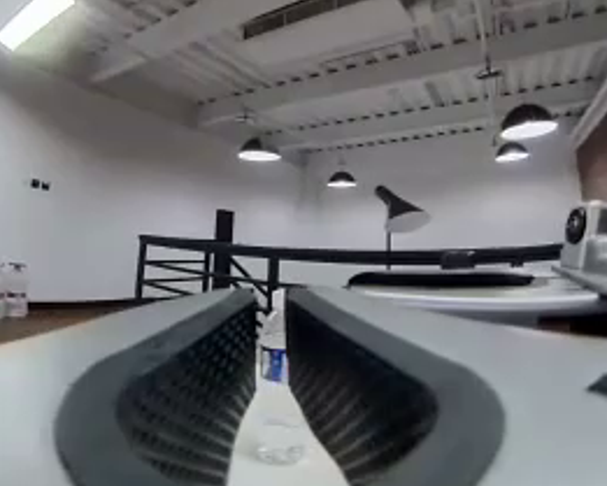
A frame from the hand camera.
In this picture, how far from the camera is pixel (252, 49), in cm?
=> Close to 259 cm.
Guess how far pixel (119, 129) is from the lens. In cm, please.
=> It's roughly 359 cm from the lens.
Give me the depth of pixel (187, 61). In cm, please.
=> Approximately 331 cm.
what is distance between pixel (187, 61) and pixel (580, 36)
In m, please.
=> Best guess: 4.04 m.
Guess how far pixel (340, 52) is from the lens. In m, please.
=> Depth: 3.07 m.
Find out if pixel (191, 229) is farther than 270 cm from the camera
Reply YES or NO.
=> YES.
